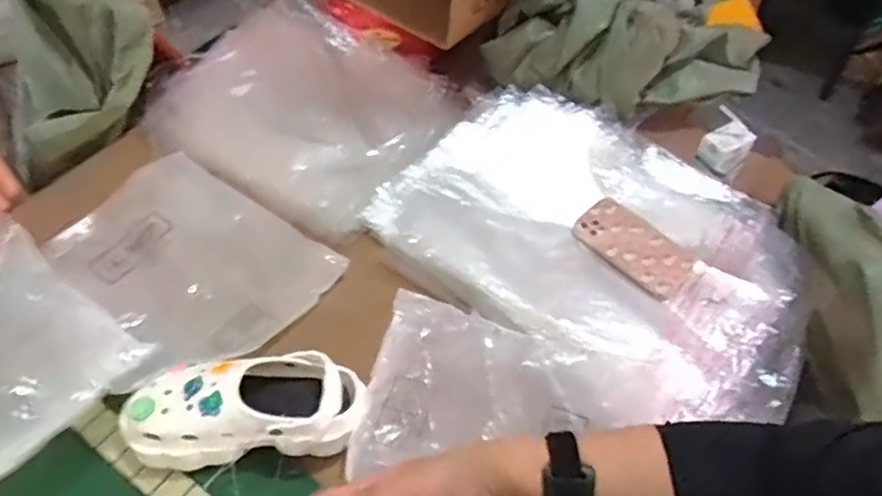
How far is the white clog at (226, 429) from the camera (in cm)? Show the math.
Opposite edges: (118, 424), (365, 397)
Real size parallel to the image plane ≈ 28.4 cm
Size in pixels = sqrt((365 - 118)^2 + (424 - 397)^2) = 248 px
Focal length ≈ 620 px
Distance from the camera = focal length * real size / size in pixels = 620 * 28.4 / 248 = 71.0 cm
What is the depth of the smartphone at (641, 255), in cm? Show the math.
Opposite edges: (586, 210), (683, 284)
Real size parallel to the image plane ≈ 17.0 cm
Size in pixels = sqrt((683 - 586)^2 + (284 - 210)^2) = 122 px
Distance from the camera = focal length * real size / size in pixels = 620 * 17.0 / 122 = 86.4 cm
